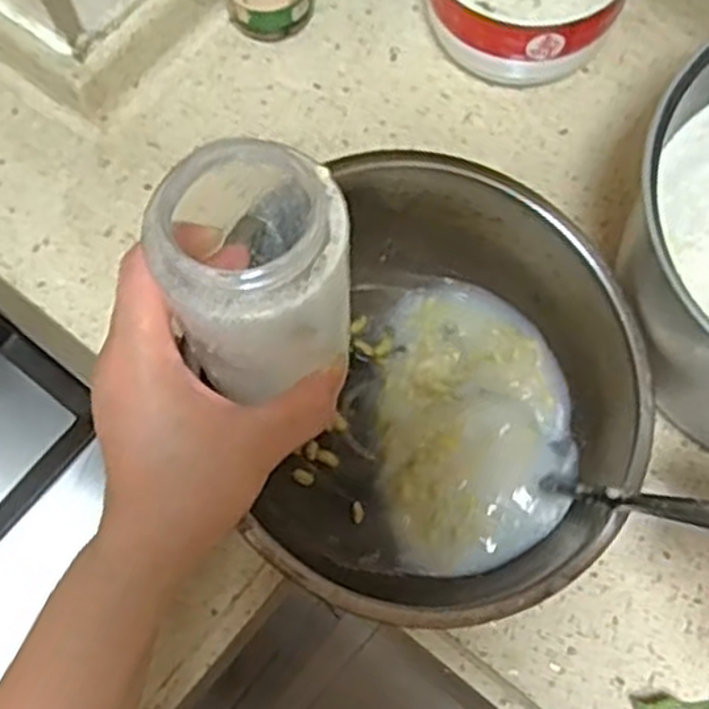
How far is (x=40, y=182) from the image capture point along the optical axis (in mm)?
610

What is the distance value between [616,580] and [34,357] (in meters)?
0.373

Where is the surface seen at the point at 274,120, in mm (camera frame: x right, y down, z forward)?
(-55, -157, 623)

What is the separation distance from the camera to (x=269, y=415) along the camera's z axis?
34.4 centimetres

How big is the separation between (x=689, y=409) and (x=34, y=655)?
36.2 centimetres

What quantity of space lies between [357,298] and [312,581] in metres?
0.194

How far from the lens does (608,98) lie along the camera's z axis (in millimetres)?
611

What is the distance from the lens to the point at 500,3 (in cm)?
61.3

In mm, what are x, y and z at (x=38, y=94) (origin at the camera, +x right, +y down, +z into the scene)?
(-221, -178, 637)

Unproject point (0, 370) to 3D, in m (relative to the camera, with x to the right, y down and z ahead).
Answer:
(-0.221, 0.013, 0.551)

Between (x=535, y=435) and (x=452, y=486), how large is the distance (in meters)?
0.056

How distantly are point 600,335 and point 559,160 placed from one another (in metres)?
0.171

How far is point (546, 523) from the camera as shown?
0.473m

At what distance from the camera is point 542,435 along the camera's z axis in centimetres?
50.3

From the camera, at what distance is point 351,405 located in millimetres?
513

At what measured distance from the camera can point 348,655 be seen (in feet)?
4.039

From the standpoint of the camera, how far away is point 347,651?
1.220 meters
